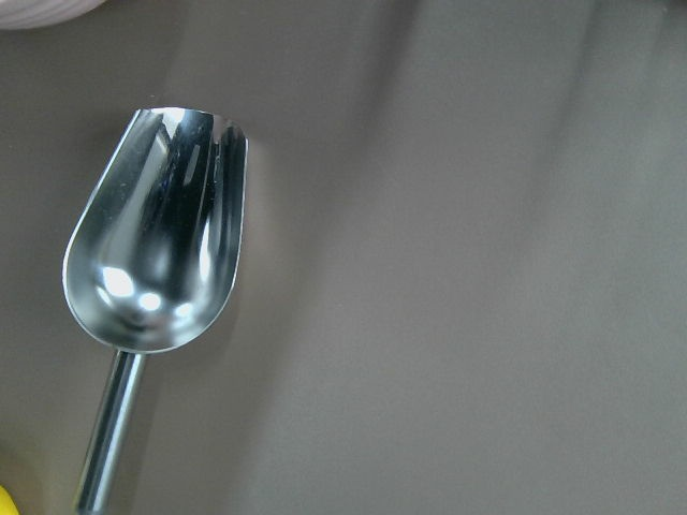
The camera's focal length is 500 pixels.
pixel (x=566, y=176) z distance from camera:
30 centimeters
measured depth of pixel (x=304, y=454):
32 centimeters
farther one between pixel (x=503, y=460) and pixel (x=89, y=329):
pixel (x=503, y=460)
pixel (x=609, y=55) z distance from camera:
29 centimeters
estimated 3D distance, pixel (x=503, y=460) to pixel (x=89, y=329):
26 centimeters
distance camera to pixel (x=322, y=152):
31 centimeters
